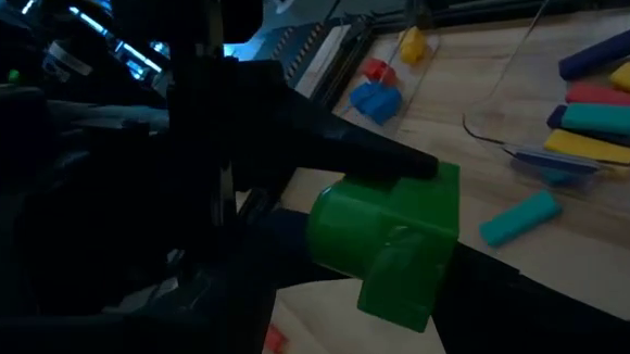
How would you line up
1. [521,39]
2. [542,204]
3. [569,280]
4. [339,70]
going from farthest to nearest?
[339,70], [521,39], [542,204], [569,280]

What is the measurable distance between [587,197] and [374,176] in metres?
0.329

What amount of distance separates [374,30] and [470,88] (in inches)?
11.86

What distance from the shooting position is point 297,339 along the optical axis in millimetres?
489

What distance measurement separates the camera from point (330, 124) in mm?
121

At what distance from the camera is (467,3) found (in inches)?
22.21

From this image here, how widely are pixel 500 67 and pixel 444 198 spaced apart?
46.0 cm

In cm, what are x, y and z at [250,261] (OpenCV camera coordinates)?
(-1.5, 1.9, 8.0)

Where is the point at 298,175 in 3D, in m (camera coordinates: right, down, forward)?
(-0.032, -0.003, 0.677)

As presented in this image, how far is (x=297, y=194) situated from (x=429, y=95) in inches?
11.21

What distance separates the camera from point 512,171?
395 mm

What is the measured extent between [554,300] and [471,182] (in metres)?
0.389

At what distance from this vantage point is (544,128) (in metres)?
0.394

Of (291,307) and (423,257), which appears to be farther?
(291,307)

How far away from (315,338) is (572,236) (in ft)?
1.063

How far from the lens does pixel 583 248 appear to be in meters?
0.316

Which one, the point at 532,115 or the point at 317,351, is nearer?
the point at 532,115

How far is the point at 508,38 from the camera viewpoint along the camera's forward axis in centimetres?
49.0

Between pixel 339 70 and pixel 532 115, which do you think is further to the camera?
pixel 339 70

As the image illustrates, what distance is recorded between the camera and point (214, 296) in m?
0.063

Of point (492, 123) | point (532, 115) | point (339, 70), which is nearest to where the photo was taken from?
point (532, 115)

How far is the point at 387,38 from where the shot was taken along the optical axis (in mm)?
694

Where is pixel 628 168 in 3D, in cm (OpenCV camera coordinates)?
(28.3, -0.7, 31.2)
